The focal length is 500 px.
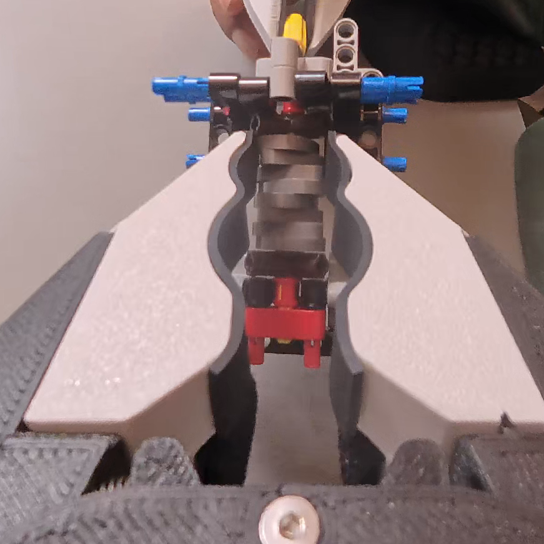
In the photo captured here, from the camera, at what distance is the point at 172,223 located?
9.8cm

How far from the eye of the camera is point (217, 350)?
0.250ft

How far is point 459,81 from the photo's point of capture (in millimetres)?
318

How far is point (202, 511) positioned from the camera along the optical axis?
0.057 meters

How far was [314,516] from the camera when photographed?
0.057m

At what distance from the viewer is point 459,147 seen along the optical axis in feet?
1.030

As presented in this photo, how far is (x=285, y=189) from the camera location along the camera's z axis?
0.134 meters

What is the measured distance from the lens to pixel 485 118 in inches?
13.24

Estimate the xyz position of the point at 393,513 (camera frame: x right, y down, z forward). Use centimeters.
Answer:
(1.3, 2.3, 5.6)

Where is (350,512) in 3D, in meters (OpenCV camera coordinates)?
(0.009, 0.023, 0.057)

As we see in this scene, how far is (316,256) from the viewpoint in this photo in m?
0.135
